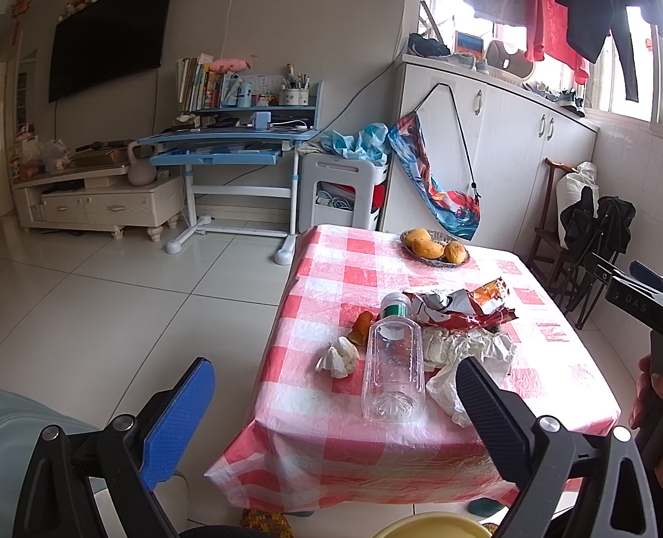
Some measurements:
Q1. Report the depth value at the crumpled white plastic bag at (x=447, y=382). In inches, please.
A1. Its depth is about 11.2 inches.

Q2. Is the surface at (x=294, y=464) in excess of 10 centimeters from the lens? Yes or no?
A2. yes

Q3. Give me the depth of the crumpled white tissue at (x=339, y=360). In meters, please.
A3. Looks like 0.308 meters.

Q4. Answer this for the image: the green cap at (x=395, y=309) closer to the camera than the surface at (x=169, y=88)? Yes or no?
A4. yes

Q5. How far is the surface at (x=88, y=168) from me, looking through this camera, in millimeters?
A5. That's 1268 millimeters.

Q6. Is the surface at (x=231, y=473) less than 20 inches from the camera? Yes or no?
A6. yes

